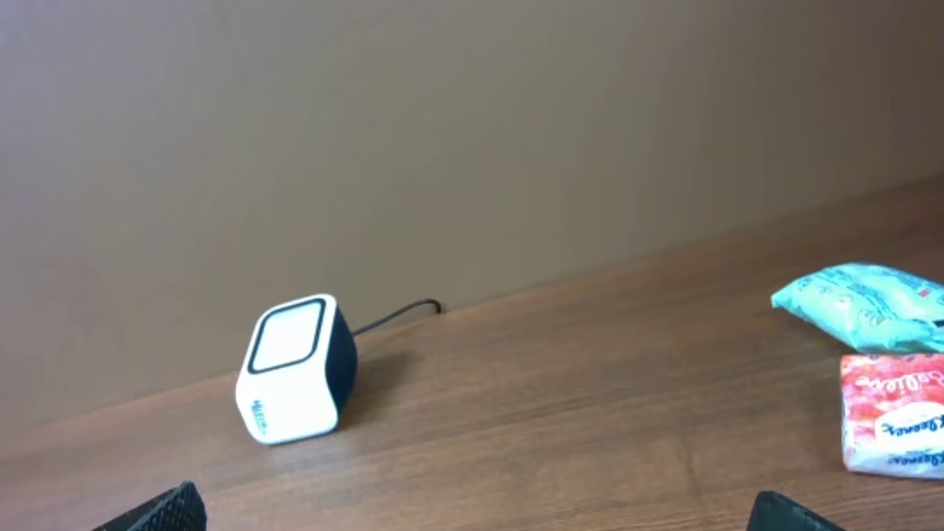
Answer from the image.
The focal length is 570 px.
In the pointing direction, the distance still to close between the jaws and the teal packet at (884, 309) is 25.7 cm.
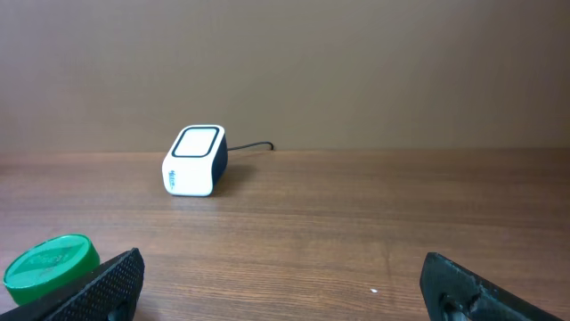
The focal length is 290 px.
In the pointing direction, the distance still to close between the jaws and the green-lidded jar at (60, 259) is 12.0 cm.
